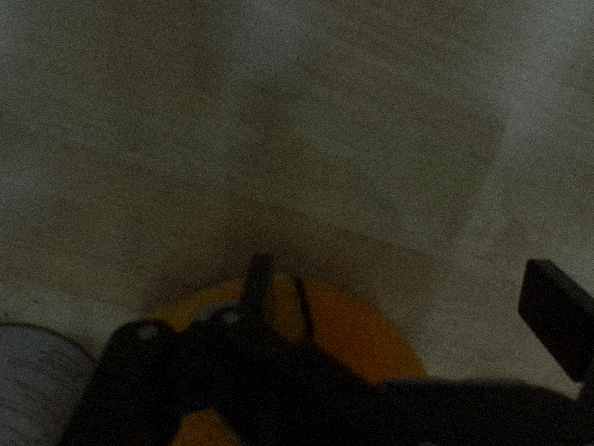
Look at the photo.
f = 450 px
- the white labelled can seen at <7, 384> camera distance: 20.7 centimeters
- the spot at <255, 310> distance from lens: 12.3 centimeters
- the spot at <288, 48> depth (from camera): 15.7 centimeters
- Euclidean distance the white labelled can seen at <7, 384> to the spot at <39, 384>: 1.3 centimeters
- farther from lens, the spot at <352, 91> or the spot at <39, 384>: The spot at <39, 384>
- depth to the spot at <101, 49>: 16.1 centimeters
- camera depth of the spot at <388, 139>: 17.3 centimeters
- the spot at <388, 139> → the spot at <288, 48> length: 5.0 centimeters
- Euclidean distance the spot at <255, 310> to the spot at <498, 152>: 11.3 centimeters
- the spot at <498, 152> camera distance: 17.2 centimeters
